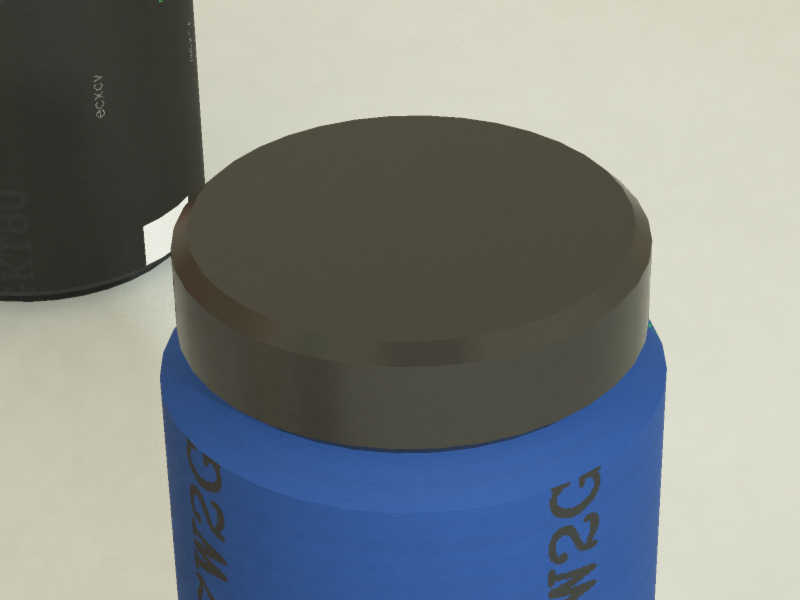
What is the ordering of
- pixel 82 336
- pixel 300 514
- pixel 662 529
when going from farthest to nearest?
pixel 82 336
pixel 662 529
pixel 300 514

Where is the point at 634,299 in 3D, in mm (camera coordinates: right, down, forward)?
(27, 0, 278)

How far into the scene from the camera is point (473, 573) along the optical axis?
27.6 centimetres

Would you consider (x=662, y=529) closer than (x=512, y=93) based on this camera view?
Yes

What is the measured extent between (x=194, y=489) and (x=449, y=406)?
0.124ft

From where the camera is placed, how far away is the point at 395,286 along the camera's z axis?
0.274 meters

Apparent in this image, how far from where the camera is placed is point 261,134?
0.591 metres

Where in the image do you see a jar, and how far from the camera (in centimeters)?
(413,371), 26.4 centimeters

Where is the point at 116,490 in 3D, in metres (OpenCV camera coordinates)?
(-0.055, 0.037, 0.468)

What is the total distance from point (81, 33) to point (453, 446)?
245 millimetres

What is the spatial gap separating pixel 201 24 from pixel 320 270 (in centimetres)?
37.6

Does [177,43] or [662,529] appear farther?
[177,43]

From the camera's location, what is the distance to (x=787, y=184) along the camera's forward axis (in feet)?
1.857

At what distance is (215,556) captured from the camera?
0.946 feet

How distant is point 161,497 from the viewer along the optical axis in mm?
466

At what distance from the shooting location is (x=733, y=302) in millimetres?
522

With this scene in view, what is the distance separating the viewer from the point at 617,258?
0.913ft
